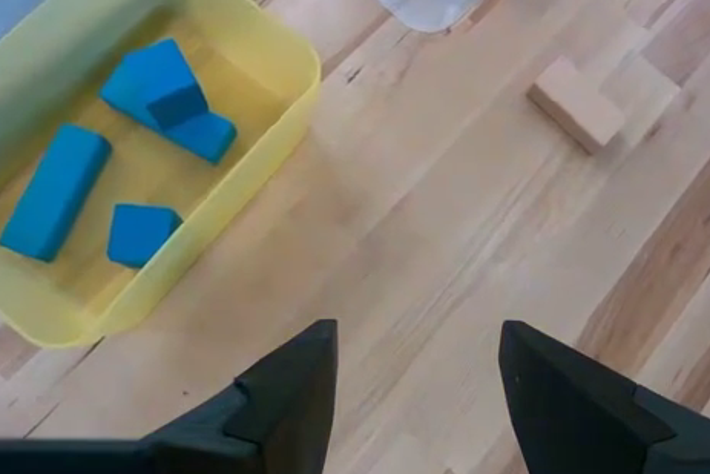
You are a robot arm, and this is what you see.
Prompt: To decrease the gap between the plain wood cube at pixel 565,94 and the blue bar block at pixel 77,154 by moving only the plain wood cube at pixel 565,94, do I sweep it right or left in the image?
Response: Left.

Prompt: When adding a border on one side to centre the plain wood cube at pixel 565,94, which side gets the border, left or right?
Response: Right.

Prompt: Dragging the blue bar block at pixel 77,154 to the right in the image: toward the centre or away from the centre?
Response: Toward the centre.

